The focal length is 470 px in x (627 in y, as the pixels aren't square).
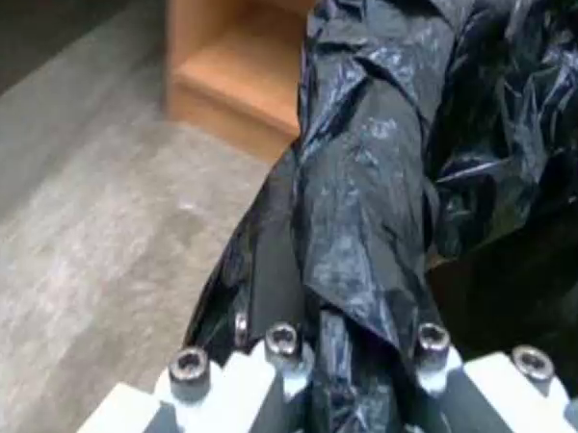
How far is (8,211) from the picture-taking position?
22.68 inches

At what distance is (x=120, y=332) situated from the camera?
1.644 feet

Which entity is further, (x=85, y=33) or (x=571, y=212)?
(x=85, y=33)

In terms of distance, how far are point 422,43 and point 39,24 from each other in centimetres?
91.5

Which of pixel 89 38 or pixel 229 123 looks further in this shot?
pixel 89 38

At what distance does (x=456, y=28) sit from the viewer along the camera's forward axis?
0.452 feet

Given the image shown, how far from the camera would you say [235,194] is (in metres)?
0.670

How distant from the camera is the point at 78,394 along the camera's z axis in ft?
1.470

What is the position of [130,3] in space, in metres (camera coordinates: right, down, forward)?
(-0.332, -0.335, 0.983)

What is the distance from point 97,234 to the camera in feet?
1.898

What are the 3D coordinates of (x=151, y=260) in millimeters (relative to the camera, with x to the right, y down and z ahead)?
(-168, 40, 573)

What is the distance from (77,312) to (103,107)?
32.1 centimetres

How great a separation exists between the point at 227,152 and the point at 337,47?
1.969 ft

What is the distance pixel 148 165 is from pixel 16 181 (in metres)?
0.170

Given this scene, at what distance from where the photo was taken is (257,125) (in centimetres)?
68.1

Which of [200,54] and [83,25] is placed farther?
[83,25]

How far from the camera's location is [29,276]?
52.2 centimetres

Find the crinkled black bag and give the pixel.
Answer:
(370, 202)
